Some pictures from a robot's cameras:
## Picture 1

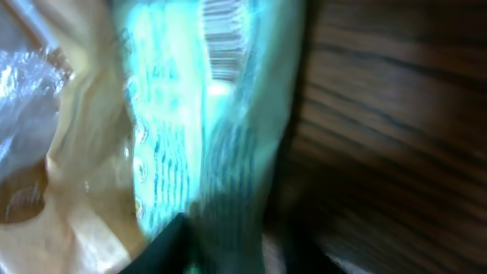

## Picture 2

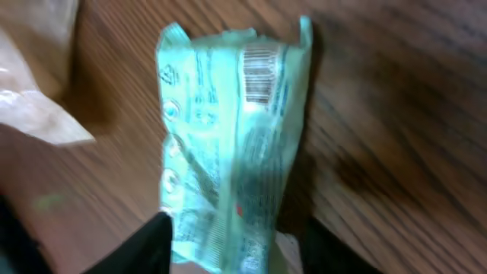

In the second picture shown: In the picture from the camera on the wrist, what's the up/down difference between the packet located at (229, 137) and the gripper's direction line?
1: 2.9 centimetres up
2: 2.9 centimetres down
1: 2.9 centimetres up
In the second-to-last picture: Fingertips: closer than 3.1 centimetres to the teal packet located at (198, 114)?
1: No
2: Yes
1: No
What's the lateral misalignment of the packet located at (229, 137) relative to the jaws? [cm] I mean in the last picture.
0.5 centimetres to the left
